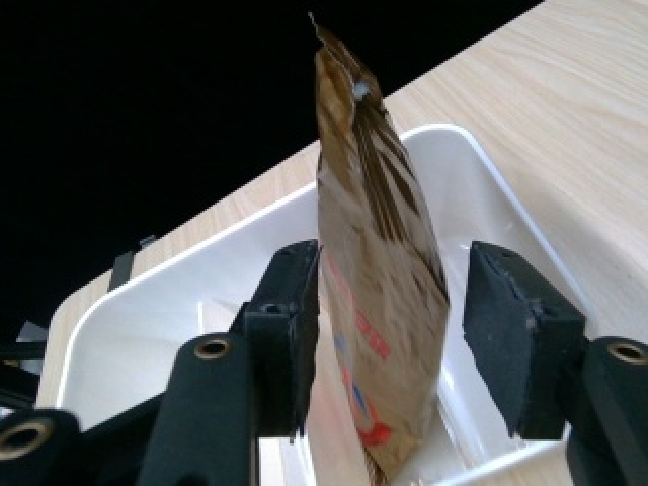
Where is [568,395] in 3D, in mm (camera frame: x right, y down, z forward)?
(41, 25, 70)

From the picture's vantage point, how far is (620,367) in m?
0.062

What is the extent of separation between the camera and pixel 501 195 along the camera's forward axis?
18.5cm

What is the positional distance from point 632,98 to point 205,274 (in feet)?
0.966

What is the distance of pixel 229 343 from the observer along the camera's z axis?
2.79 inches

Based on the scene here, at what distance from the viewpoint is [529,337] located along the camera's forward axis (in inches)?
2.82

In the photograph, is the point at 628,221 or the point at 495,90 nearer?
the point at 628,221

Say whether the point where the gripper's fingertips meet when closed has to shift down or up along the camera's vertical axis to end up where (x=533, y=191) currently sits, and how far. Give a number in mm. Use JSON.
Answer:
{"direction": "up", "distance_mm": 42}

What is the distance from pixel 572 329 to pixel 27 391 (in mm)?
1628

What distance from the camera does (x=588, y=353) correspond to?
67 millimetres

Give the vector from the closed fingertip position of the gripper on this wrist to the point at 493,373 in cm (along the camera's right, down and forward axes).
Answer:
(1.9, 1.8, -2.5)

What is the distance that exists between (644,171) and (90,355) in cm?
33.3

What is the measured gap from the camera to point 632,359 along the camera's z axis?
0.208 feet

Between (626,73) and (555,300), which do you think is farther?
(626,73)

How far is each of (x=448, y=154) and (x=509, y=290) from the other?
0.500 feet

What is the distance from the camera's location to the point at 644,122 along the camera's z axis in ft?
0.864

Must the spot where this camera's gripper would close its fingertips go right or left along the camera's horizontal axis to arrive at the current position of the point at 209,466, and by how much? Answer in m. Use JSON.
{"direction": "left", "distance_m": 0.028}

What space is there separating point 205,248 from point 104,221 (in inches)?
39.00

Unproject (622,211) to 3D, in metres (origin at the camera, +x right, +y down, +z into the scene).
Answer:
(0.170, -0.018, 0.239)

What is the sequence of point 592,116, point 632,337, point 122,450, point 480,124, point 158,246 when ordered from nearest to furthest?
point 122,450, point 632,337, point 592,116, point 480,124, point 158,246

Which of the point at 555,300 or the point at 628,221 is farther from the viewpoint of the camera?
the point at 628,221

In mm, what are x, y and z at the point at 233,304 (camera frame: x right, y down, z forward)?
(-55, 38, 274)

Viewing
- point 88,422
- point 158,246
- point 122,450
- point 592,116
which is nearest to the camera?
point 122,450

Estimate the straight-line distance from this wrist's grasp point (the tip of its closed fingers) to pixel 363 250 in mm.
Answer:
19

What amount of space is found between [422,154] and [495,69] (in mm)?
184

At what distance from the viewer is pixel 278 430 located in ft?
0.257

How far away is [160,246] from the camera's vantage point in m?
0.426
